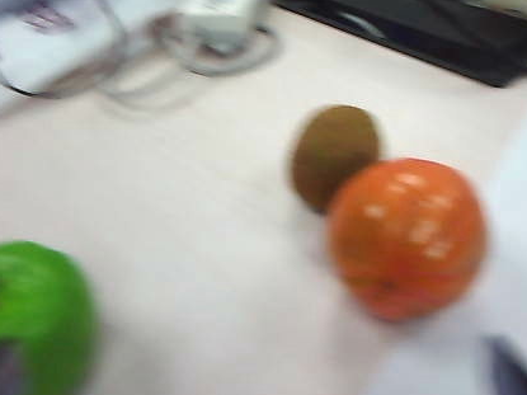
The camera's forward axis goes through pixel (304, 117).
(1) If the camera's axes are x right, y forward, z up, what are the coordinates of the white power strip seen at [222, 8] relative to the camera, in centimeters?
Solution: -7.1, 49.8, 9.4
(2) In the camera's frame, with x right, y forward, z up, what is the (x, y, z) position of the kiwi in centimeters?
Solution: 2.0, 33.4, -1.5
